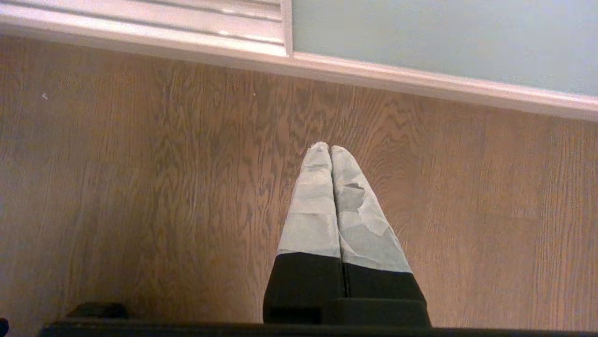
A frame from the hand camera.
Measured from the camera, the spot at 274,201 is 24.6 inches away.
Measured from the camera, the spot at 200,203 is 24.3 inches away.
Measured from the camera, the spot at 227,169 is 24.4 inches away.
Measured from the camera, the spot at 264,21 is 21.7 inches away.
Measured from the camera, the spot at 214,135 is 24.4 inches away.
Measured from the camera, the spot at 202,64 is 24.4 inches away.
